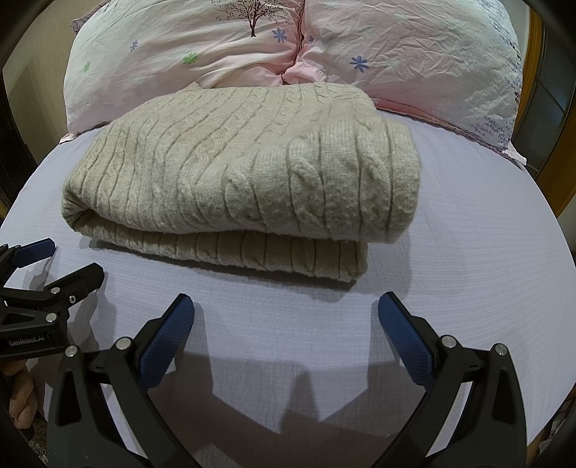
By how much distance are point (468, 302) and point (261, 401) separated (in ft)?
0.463

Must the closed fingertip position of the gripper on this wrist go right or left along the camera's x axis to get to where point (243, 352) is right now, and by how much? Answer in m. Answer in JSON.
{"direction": "left", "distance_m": 0.022}

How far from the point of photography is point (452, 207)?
15.2cm

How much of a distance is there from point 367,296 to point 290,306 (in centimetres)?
4.3

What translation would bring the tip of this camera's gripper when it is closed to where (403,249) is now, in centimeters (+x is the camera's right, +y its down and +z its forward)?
(7.6, -2.9, 0.2)

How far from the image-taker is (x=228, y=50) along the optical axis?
21.0 cm

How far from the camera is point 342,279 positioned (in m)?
0.109

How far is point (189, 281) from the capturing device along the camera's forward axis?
0.396 feet

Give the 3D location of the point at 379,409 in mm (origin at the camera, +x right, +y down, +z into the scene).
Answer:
(48, 87, 80)

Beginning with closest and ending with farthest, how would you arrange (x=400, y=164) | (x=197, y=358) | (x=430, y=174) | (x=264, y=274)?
(x=400, y=164)
(x=197, y=358)
(x=264, y=274)
(x=430, y=174)

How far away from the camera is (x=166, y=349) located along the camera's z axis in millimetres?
74

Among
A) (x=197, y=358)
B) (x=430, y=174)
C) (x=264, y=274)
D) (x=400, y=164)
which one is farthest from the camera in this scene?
(x=430, y=174)

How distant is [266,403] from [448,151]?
0.304 meters

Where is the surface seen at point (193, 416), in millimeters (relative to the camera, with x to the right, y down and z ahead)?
(-47, 91, 78)

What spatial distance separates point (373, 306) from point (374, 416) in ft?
0.204

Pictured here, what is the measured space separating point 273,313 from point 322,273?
3.3 cm

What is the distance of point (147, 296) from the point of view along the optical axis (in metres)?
0.115

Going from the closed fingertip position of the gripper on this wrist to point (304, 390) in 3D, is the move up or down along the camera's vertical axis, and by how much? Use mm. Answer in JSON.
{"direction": "down", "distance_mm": 37}

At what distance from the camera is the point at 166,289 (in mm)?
118

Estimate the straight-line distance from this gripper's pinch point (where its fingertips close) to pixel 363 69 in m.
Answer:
0.290

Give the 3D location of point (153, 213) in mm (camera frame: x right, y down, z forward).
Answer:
(-72, -13, 105)

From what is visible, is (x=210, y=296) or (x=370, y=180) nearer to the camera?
(x=370, y=180)

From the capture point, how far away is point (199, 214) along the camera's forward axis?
9.6cm

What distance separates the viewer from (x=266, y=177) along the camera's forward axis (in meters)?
0.079

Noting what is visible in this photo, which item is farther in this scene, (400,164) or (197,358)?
(197,358)

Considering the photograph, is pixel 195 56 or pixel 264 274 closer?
pixel 264 274

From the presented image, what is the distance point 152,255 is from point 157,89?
273 mm
